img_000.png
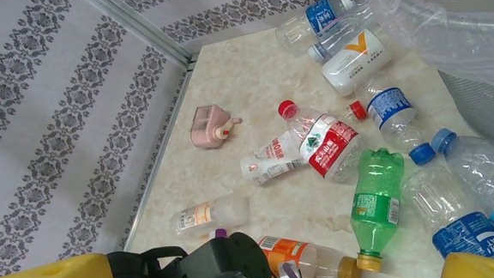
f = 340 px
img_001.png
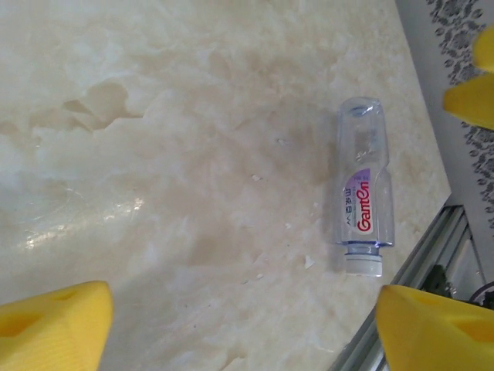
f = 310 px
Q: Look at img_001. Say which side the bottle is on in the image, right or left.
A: right
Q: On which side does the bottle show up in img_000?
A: right
